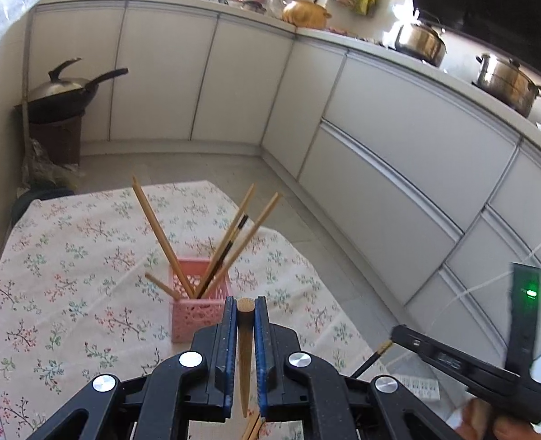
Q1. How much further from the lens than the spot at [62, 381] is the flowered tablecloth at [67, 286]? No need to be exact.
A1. 110 millimetres

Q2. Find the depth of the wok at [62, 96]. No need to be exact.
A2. 628 millimetres

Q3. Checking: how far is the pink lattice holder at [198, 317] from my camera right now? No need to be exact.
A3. 321 millimetres

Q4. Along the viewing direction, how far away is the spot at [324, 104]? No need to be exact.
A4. 1082 millimetres

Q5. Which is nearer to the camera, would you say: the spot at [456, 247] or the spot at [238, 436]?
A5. the spot at [238, 436]

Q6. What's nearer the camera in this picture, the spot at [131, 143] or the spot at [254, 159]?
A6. the spot at [131, 143]

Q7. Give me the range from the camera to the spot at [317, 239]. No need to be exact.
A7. 1127 millimetres

